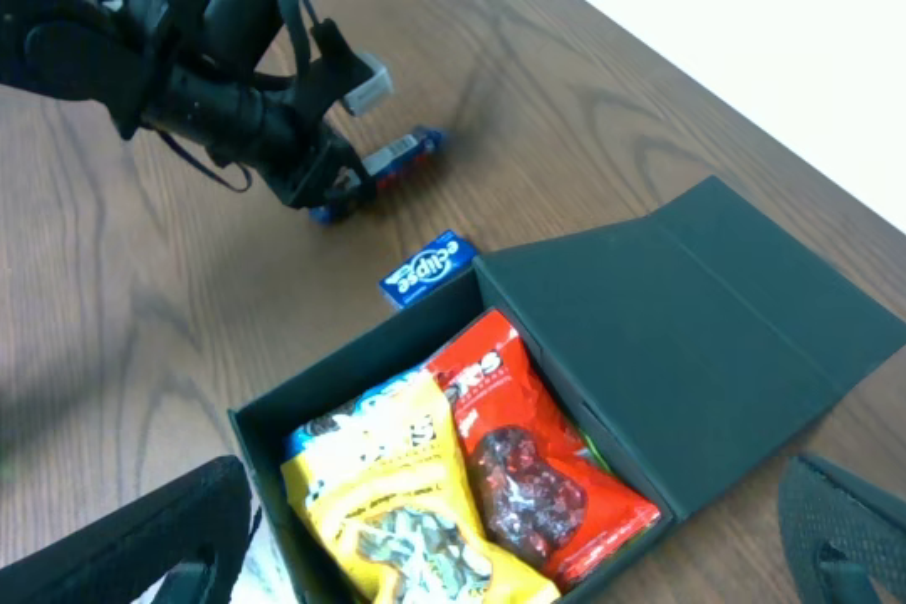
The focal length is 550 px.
**If the robot picked up the box at pixel (702, 334), which horizontal direction would it need to carry it to reach the yellow packet?**
left

**If someone slid the box at pixel (702, 334) over to the yellow packet, would it travel up or down in the frame?**
down

